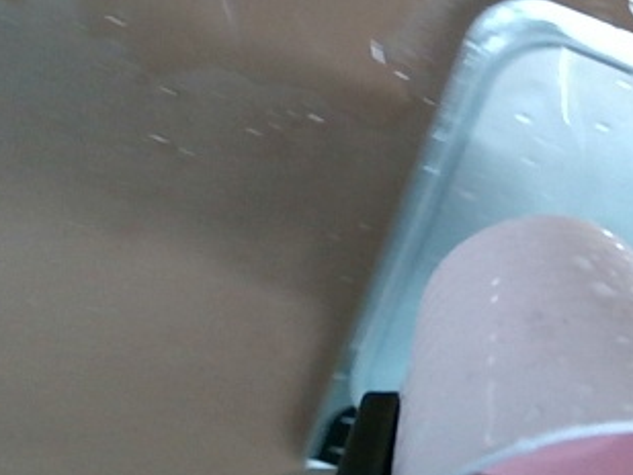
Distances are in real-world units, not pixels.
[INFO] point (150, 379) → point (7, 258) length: 6.9 cm
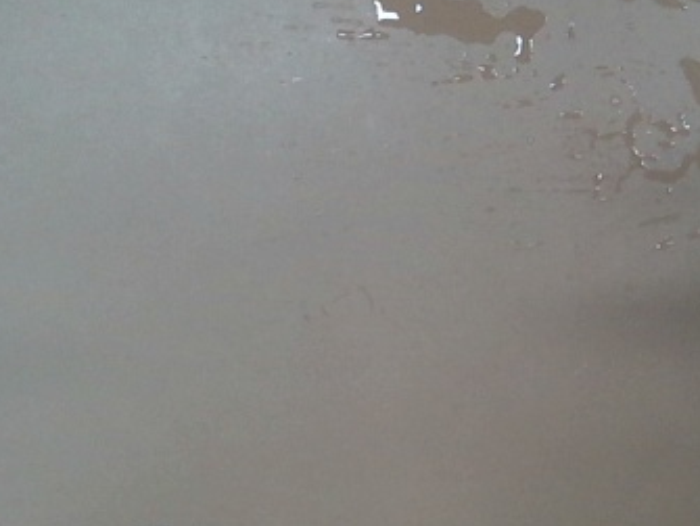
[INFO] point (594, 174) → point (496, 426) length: 21.0 cm
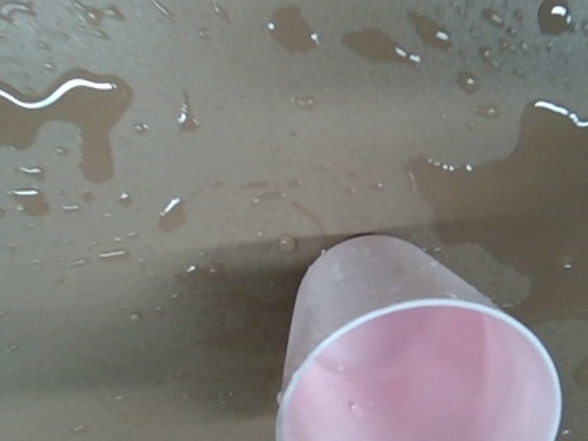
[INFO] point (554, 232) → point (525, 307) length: 3.3 cm
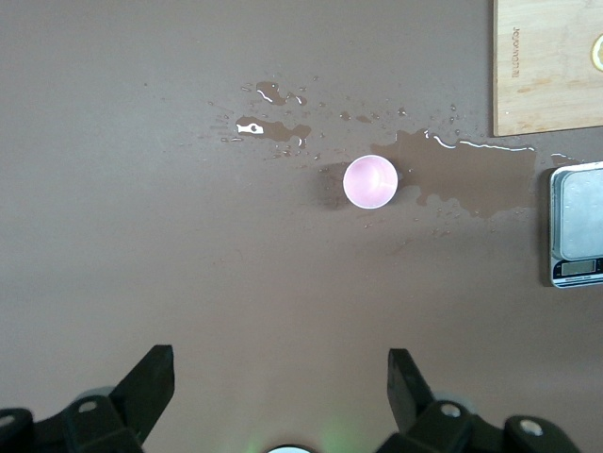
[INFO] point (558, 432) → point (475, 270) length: 58.1 cm
